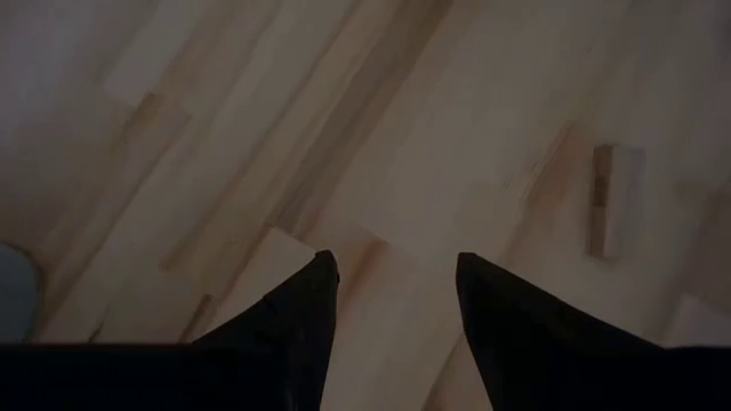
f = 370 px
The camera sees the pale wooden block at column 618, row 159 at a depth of 242 mm.
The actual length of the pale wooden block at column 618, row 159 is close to 74 mm.
